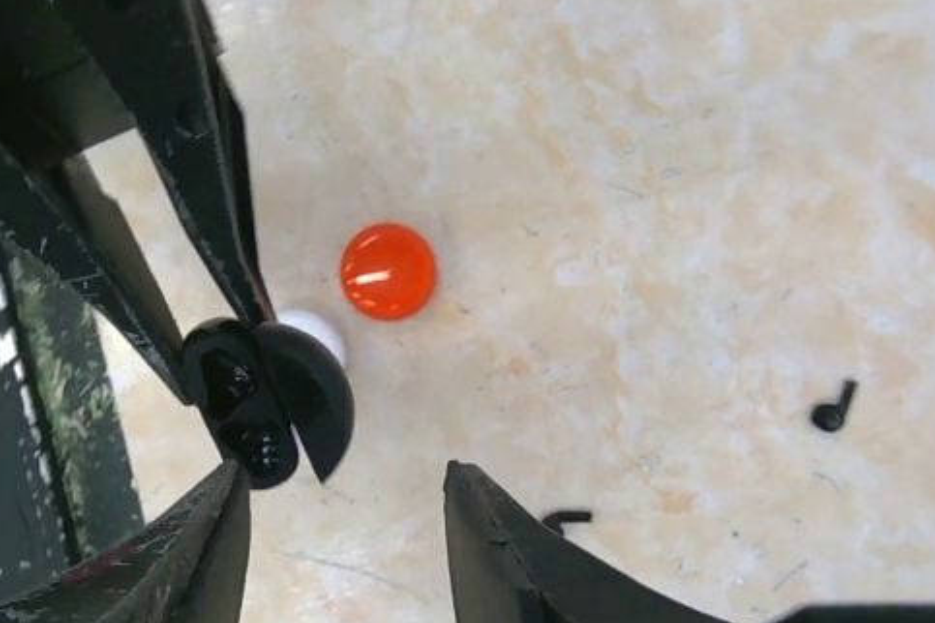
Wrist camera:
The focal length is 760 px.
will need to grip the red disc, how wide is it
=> 47 mm
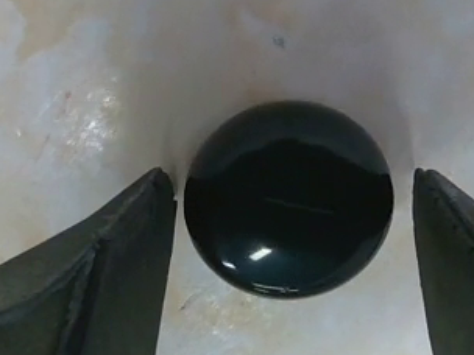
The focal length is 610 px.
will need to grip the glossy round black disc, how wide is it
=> 46 mm
